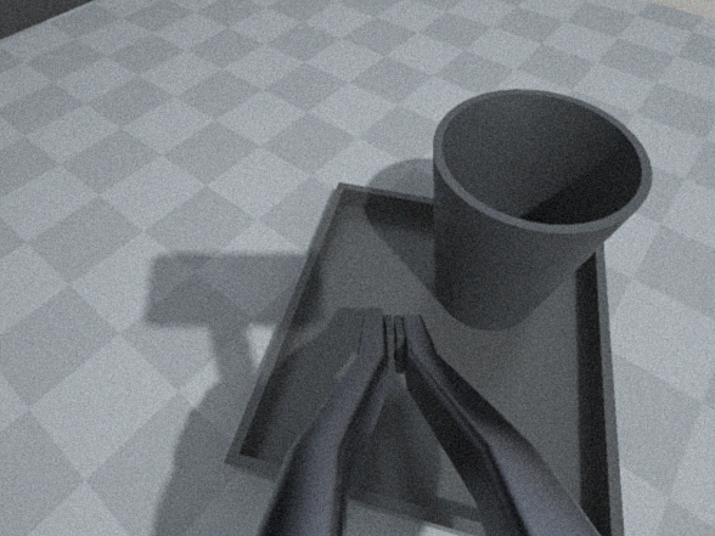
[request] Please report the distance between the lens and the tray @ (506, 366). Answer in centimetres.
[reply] 18.2 centimetres
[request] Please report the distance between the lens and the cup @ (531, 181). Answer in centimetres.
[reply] 17.9 centimetres
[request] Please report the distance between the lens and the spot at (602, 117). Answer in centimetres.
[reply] 14.6 centimetres
